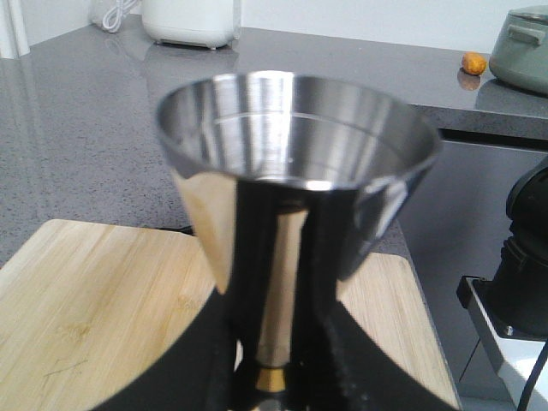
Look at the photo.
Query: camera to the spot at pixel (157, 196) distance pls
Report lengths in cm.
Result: 40.3cm.
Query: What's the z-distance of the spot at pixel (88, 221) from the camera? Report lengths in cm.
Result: 35.8cm.
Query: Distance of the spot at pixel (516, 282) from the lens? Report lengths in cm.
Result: 40.9cm.
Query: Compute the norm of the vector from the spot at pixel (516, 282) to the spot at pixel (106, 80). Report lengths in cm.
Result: 63.2cm.
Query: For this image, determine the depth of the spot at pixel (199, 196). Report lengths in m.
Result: 0.068m.
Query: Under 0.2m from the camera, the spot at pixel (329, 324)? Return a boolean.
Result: True
